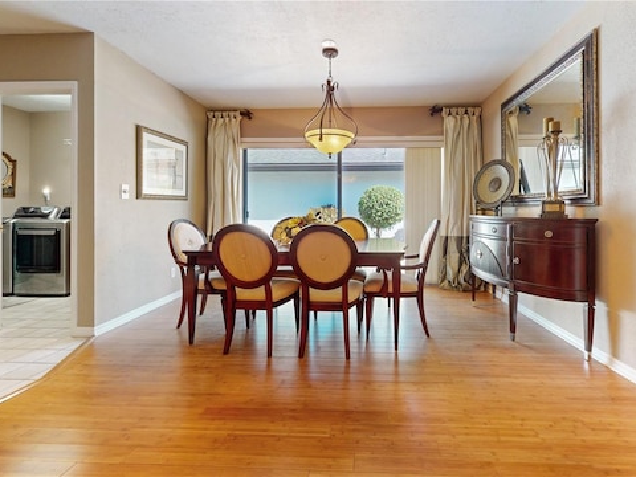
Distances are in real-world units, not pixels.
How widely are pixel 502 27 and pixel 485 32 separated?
14cm

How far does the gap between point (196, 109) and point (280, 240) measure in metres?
2.79

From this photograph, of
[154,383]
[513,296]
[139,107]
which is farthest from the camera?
[139,107]

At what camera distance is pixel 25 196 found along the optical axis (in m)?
5.84

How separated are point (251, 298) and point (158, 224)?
6.81ft

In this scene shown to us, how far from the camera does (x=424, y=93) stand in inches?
181

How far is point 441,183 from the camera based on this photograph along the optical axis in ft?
17.1

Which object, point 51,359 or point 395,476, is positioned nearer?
point 395,476

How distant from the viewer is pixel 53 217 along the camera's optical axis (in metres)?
5.29

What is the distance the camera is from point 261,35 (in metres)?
3.19

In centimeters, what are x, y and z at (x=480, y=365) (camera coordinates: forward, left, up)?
(244, -107, -83)

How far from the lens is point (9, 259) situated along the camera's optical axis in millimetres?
5080

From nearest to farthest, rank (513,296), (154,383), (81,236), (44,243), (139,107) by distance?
(154,383) < (513,296) < (81,236) < (139,107) < (44,243)

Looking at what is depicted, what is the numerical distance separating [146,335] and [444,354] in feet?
7.76

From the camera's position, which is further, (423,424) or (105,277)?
(105,277)

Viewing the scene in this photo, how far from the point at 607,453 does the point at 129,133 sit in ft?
13.7

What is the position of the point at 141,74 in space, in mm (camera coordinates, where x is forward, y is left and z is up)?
(3973, 1723, 1611)

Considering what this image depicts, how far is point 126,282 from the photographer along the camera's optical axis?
3752 mm

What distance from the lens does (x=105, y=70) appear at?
344cm

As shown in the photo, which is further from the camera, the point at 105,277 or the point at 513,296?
the point at 105,277

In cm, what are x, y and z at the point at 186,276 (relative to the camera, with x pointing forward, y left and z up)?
(310, 101, -29)

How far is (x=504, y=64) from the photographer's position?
3.64 metres

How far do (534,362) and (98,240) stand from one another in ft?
11.4
